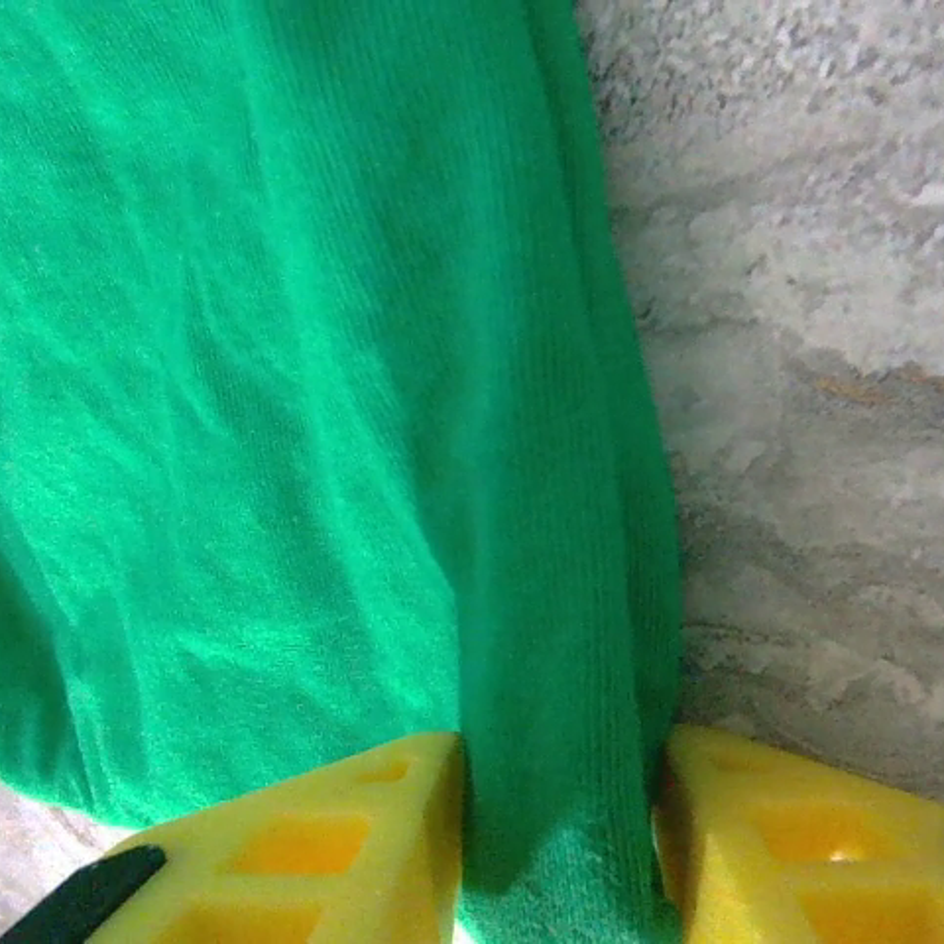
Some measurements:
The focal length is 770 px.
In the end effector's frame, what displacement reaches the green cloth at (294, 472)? Left 37 mm / up 26 mm / forward 27 mm.
